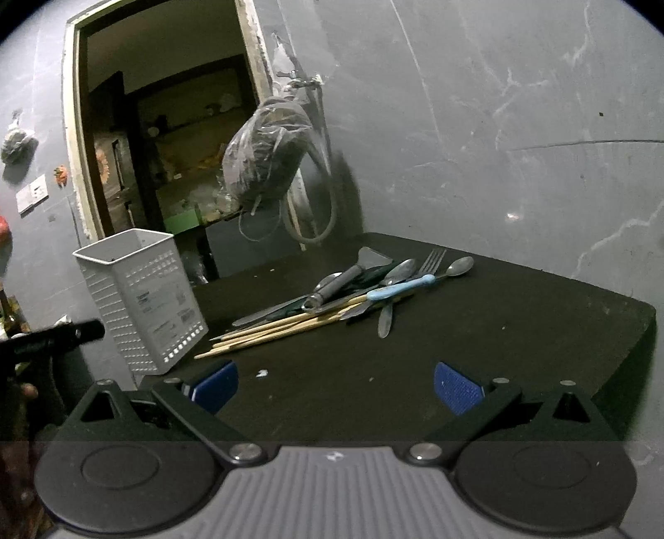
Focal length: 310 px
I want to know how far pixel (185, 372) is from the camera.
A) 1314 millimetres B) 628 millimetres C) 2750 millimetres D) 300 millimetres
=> D) 300 millimetres
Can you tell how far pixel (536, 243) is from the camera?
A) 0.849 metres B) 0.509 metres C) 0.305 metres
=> C) 0.305 metres
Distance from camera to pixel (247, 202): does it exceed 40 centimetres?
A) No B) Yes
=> B) Yes
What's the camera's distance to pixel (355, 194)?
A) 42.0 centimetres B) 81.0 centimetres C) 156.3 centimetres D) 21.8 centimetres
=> B) 81.0 centimetres
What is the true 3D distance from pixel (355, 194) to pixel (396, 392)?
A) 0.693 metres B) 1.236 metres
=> A) 0.693 metres
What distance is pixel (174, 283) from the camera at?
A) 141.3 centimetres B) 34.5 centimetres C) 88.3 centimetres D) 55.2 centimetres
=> B) 34.5 centimetres
